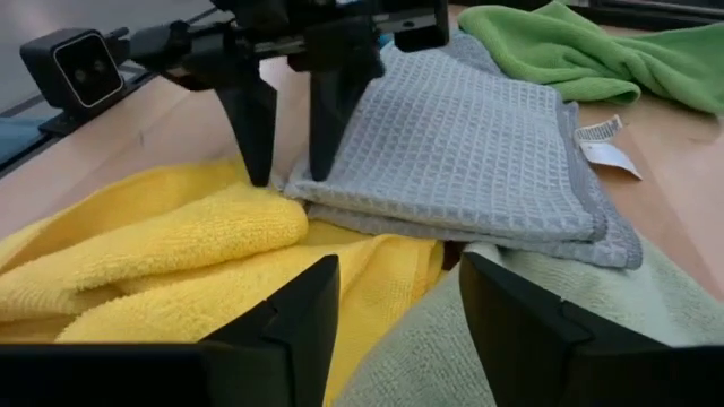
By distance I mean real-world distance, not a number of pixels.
Length of the straight line joining the spot at (520, 171) and the spot at (473, 159)? Round it. Answer in a sentence.
Measured point to point, the spot at (520, 171) and the spot at (473, 159) are 0.03m apart.
Is the spot at (424, 78) more distant from the camera than 0.13m? Reply YES or NO.
YES
Is the spot at (689, 31) more distant from the camera than 0.7m? Reply YES or NO.
NO
The spot at (520, 171) — depth? Round it. Answer in a sentence.
The spot at (520, 171) has a depth from the camera of 0.21m.
